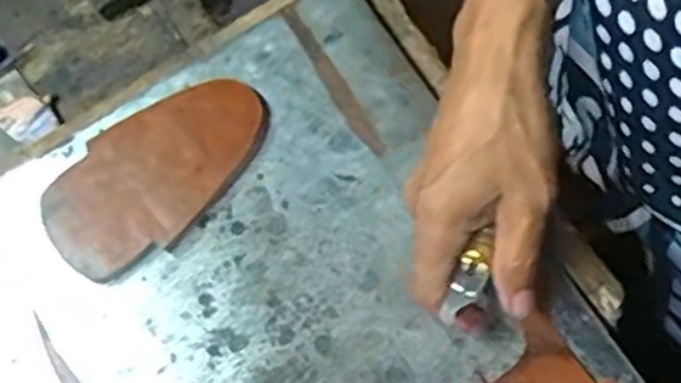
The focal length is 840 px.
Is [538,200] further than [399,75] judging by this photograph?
No

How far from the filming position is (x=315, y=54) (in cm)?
56.1

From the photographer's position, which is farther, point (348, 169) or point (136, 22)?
point (136, 22)

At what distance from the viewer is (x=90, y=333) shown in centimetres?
50.7

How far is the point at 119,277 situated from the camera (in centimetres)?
51.8

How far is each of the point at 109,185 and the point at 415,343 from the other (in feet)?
0.747

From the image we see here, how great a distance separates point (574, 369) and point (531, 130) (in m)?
0.128

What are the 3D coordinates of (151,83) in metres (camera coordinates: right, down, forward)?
(-0.130, -0.074, 0.585)

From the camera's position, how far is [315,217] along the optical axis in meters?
0.507

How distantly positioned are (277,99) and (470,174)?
0.200m

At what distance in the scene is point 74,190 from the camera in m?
0.550

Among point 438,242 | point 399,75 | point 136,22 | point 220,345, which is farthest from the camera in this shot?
point 136,22

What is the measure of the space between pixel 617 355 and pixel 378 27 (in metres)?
0.265

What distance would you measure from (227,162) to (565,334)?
0.765ft

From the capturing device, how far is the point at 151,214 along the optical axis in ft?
1.715

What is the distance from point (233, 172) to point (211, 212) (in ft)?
0.094

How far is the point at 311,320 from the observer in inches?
18.72

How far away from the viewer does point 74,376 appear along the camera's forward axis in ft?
1.607

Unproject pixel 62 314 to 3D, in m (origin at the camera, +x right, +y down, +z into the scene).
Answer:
(-0.171, 0.076, 0.518)

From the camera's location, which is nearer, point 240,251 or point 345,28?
point 240,251

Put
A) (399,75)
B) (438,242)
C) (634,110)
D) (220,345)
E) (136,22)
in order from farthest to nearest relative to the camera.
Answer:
(136,22), (399,75), (220,345), (438,242), (634,110)

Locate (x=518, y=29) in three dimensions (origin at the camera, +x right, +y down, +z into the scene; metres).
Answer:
(0.082, -0.074, 0.383)

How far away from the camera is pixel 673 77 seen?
318 mm
